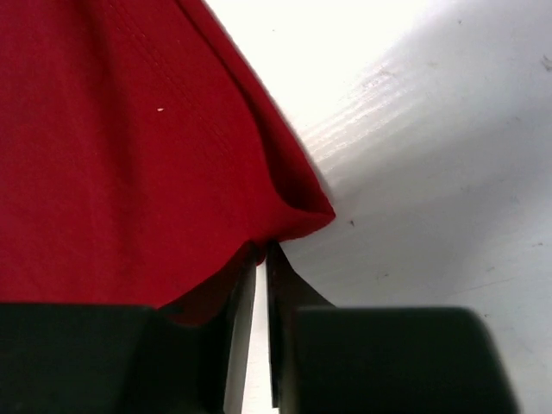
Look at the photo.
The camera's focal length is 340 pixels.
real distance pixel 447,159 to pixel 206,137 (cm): 8.7
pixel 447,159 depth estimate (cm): 11.0
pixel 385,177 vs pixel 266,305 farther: pixel 266,305
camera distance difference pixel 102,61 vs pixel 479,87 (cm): 3.1
